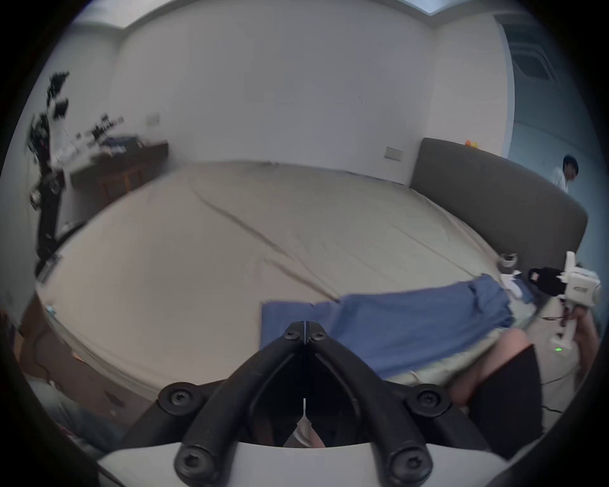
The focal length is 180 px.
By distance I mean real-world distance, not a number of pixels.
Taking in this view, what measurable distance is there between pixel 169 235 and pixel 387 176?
163.2 centimetres

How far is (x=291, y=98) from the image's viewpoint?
1062 millimetres

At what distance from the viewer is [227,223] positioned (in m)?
0.487

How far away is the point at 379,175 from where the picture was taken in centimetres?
144.0

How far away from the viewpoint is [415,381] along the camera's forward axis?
7.35 inches

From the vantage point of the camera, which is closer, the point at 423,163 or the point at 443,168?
the point at 443,168

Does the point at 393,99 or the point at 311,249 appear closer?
the point at 311,249

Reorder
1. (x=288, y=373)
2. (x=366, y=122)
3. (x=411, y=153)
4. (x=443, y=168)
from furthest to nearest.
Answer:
(x=411, y=153) > (x=366, y=122) > (x=443, y=168) > (x=288, y=373)

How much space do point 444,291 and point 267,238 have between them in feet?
1.552

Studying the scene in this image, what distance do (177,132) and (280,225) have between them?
4.814ft

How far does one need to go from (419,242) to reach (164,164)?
1.955 metres

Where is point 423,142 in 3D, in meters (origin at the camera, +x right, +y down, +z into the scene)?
(1.040, -0.887, 1.190)

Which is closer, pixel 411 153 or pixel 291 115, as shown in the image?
pixel 291 115

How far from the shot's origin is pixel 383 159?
1358 mm

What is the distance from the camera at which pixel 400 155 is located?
132.8 centimetres

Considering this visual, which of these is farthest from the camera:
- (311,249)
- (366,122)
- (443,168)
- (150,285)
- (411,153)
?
(411,153)

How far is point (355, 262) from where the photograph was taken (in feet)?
1.372

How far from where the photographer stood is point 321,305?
0.995 ft

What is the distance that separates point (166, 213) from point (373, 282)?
66.4 cm

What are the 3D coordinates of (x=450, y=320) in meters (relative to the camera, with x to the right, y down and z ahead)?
(0.311, 0.162, 0.280)

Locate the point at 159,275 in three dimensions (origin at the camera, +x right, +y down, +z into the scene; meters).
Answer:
(-0.299, 0.064, 0.290)

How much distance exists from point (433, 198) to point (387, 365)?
1386 mm

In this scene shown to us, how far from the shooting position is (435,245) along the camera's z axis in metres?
0.556
